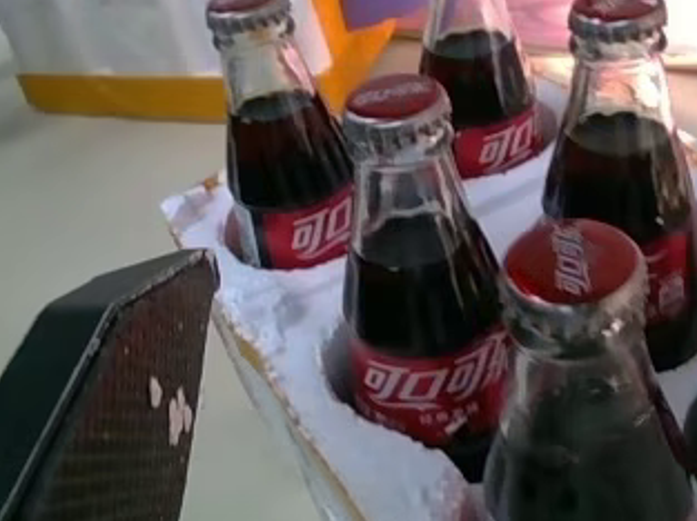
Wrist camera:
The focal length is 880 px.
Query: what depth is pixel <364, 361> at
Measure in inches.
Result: 10.2 inches.
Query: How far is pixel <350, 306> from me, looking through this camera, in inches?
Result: 10.1 inches.
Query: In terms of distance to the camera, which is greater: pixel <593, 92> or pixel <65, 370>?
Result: Pixel <593, 92>.
